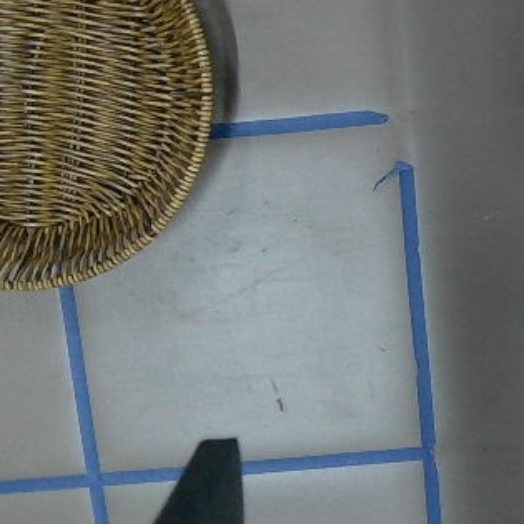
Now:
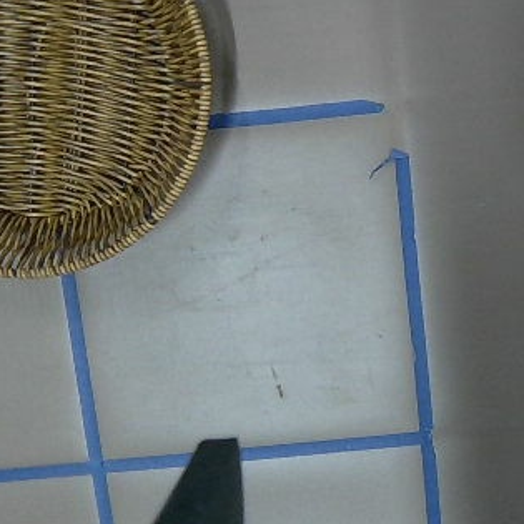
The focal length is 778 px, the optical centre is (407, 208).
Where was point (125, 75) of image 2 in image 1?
[124, 84]
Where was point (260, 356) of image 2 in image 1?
[260, 370]
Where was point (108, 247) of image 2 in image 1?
[107, 259]
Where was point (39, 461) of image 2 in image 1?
[35, 474]
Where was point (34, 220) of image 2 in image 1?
[31, 230]
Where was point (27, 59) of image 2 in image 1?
[25, 66]
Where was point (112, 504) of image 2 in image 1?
[109, 518]
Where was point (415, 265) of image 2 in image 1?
[418, 278]
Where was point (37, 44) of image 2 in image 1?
[35, 51]
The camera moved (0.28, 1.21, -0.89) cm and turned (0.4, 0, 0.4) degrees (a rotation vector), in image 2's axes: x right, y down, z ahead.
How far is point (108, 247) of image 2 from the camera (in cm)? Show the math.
Same point in image 1: (107, 259)
Lens distortion: small
With the camera's turn undone = (107, 259) rotated by (-0.4, 0, -0.4) degrees = (107, 267)
Shift in y = 267 - 247 = 20 px
Pixels from centre = 267 - 208 = 59 px
Depth = (focal length * move down - pixels from centre * move ahead) / shift = (778 * 1.21 - 59 * (-0.89)) / 20 = (941.38 - (-52.51)) / 20 = 993.89 / 20 = 49.7 cm
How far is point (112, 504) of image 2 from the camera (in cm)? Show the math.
Same point in image 1: (109, 518)
Lens distortion: small
With the camera's turn undone = (109, 518) rotated by (-0.4, 0, -0.4) degrees = (110, 526)
Shift in y = 526 - 504 = 22 px
Pixels from centre = 526 - 208 = 318 px
Depth = (focal length * move down - pixels from centre * move ahead) / shift = (778 * 1.21 - 318 * (-0.89)) / 22 = (941.38 - (-283.02)) / 22 = 1224.4 / 22 = 55.7 cm
